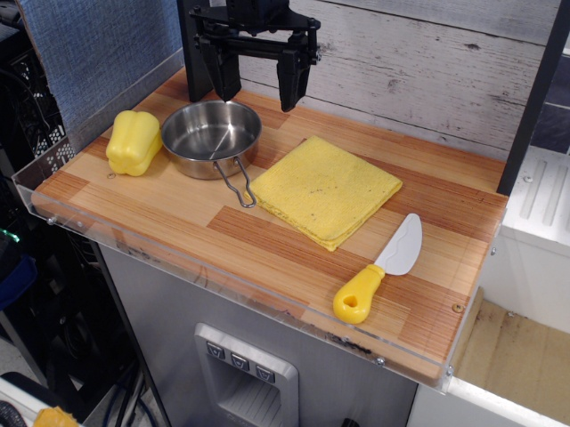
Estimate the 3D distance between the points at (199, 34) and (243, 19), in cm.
5.0
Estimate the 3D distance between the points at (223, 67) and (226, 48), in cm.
1.5
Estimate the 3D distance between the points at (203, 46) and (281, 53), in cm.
6.5
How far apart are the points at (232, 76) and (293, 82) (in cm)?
6.5
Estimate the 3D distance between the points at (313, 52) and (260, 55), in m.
0.044
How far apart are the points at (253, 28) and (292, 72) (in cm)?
4.0
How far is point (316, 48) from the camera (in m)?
0.380
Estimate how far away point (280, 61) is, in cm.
38.2
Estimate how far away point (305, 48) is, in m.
0.382
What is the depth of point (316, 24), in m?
0.367
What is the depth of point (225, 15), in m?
0.392
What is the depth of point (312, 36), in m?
0.372
